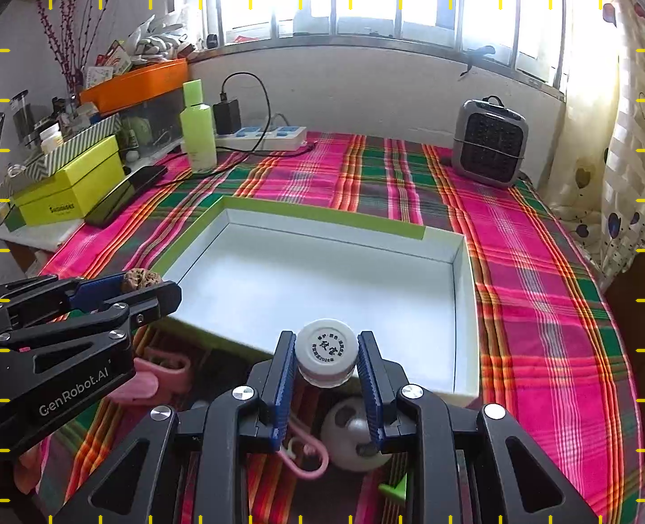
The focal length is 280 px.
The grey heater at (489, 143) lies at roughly 33.5 centimeters from the camera.
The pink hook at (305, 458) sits 11.9 centimeters from the camera.
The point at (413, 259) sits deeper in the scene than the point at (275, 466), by 12.2 centimeters.
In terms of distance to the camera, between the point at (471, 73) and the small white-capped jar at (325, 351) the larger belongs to the point at (471, 73).
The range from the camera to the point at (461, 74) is 44.6 centimeters.
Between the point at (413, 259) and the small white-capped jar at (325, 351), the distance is 16.6 centimeters.
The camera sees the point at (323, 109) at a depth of 57.4 centimeters.
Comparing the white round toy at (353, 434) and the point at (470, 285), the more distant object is the point at (470, 285).
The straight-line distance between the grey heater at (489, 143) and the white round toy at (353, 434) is 41.9 centimeters.
